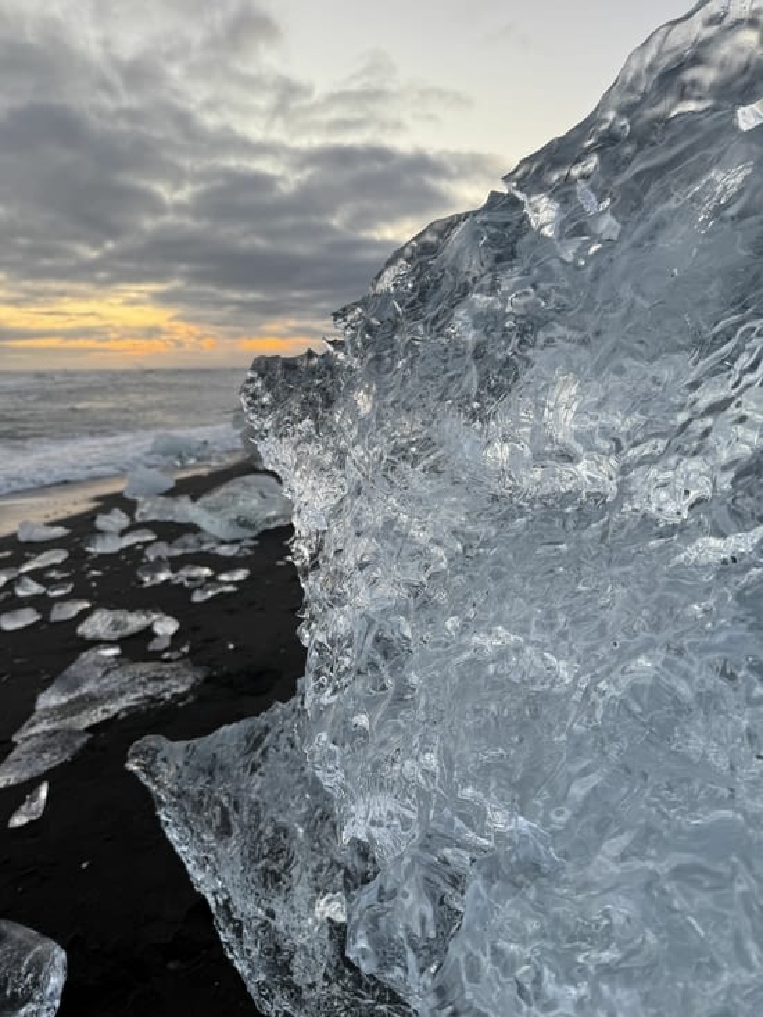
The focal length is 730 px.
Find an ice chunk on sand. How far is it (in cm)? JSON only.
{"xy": [106, 691], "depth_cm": 268.0}
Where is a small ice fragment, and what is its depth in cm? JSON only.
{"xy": [243, 507], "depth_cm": 457.0}
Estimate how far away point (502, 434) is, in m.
1.607
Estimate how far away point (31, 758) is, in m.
2.352
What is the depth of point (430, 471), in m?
1.706
